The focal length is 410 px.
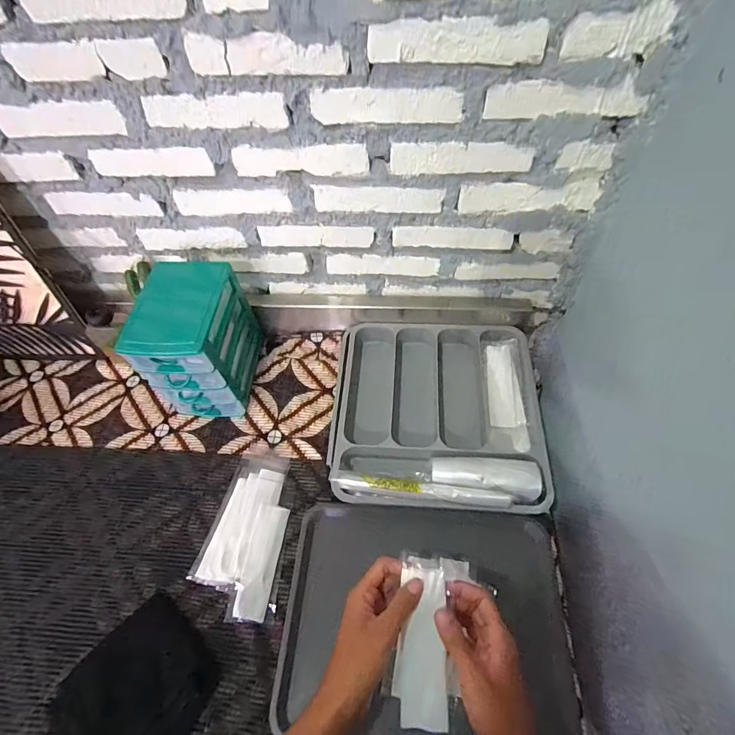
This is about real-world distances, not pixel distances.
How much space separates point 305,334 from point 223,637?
0.52 meters

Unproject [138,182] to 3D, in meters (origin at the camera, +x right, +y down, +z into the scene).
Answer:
(-0.361, -0.292, 0.644)

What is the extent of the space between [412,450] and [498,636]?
1.020 ft

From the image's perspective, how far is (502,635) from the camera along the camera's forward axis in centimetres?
37.0

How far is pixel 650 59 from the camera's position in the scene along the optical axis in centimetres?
45.1

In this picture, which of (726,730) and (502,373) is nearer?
(726,730)

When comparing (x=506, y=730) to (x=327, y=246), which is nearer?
(x=506, y=730)

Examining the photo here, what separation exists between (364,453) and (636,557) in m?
0.39

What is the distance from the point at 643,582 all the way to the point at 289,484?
50.5 cm

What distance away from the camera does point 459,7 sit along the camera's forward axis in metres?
0.43

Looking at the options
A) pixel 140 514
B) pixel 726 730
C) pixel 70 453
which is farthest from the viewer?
pixel 70 453

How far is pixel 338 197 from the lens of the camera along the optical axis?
62.6 cm

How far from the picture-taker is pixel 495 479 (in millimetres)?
580

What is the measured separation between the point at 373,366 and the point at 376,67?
0.47 metres

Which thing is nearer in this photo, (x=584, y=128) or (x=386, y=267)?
(x=584, y=128)

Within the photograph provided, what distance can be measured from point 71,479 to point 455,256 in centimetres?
78.1

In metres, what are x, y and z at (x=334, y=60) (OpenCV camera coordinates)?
(-0.039, -0.359, 0.477)

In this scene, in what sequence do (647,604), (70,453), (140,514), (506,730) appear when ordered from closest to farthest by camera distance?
(506,730)
(647,604)
(140,514)
(70,453)

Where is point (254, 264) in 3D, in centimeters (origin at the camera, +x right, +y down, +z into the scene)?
(-21.2, -19.3, 76.6)

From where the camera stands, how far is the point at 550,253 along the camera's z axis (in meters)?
0.68

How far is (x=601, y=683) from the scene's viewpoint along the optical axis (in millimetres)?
604

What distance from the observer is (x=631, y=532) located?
1.757 ft

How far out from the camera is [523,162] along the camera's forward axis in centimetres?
55.6
